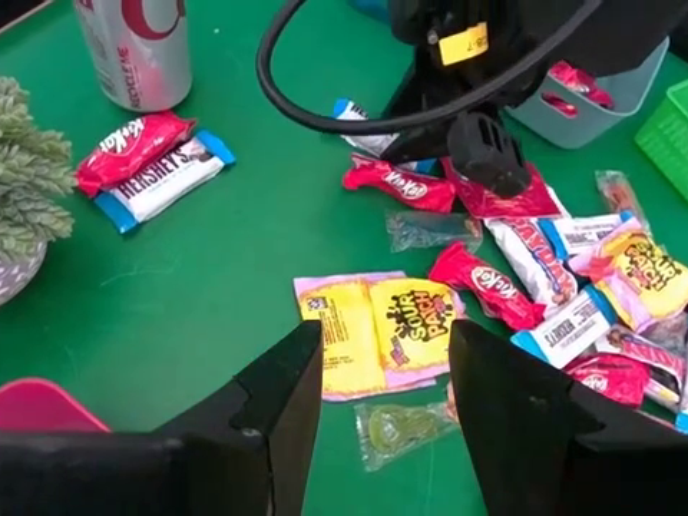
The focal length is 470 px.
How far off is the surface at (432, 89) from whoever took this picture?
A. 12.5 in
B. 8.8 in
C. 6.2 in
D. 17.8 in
A. 12.5 in
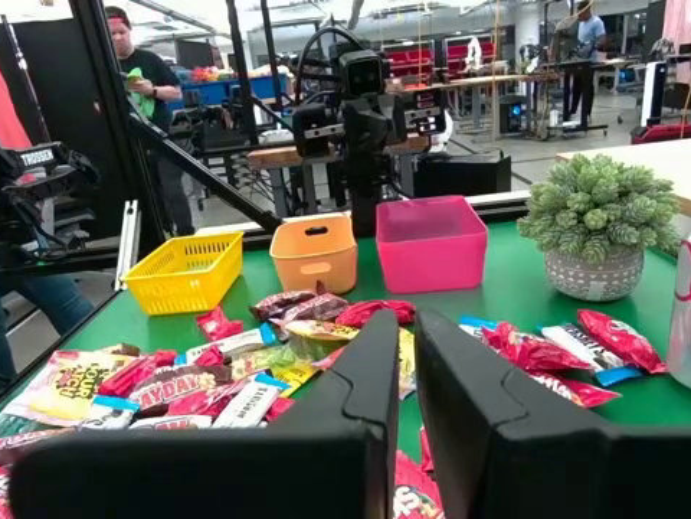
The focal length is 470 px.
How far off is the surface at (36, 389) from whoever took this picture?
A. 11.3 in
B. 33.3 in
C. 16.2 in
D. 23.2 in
C. 16.2 in
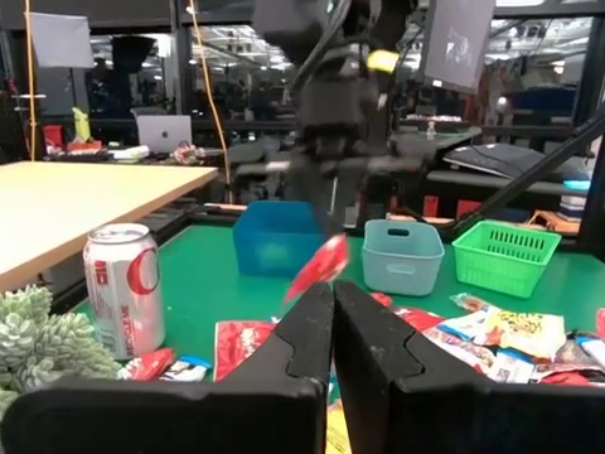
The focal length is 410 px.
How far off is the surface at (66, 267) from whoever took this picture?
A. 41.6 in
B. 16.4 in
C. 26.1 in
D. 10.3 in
C. 26.1 in
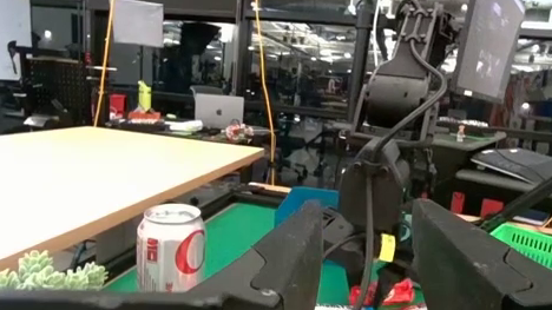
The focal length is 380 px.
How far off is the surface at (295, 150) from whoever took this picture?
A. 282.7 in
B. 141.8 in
B. 141.8 in
